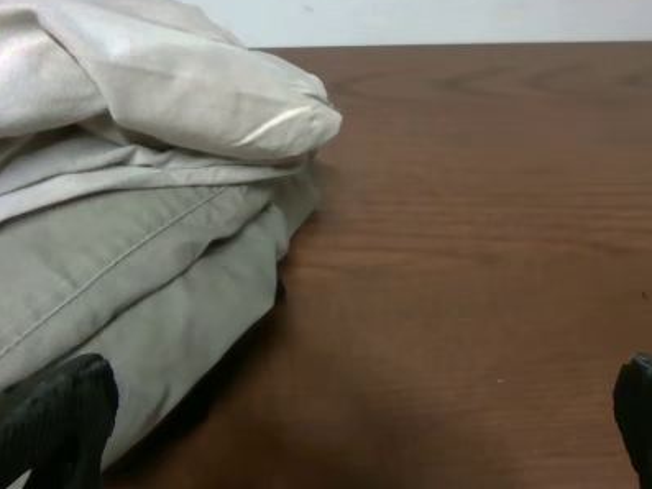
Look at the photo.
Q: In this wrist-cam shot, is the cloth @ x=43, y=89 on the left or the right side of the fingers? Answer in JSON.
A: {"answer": "left"}
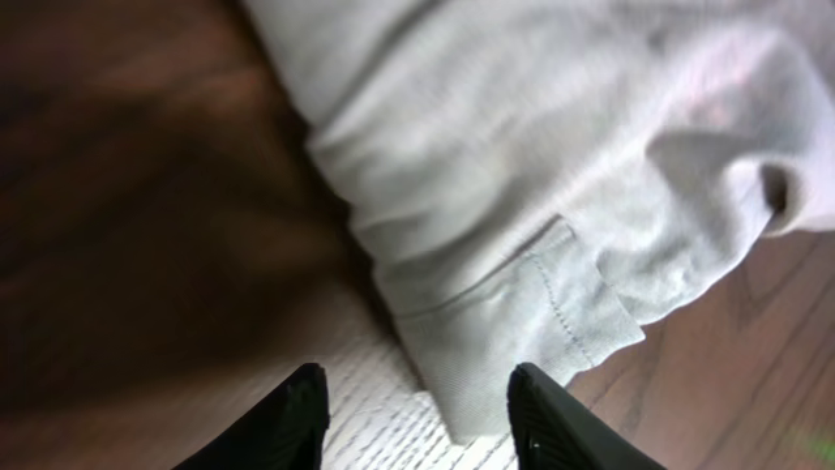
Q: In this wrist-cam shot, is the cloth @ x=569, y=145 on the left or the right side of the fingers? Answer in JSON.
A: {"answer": "right"}
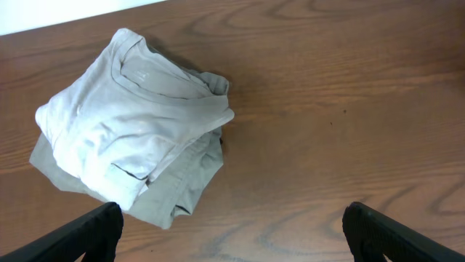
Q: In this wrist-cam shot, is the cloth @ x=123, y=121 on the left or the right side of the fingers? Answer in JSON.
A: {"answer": "left"}
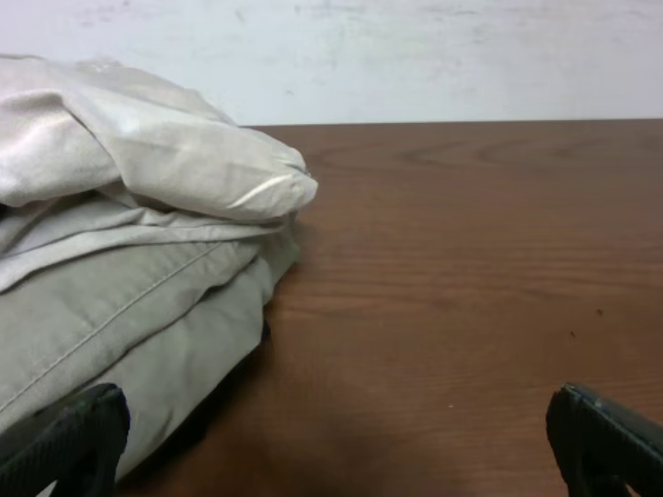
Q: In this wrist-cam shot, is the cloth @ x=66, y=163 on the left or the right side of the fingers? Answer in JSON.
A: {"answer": "left"}
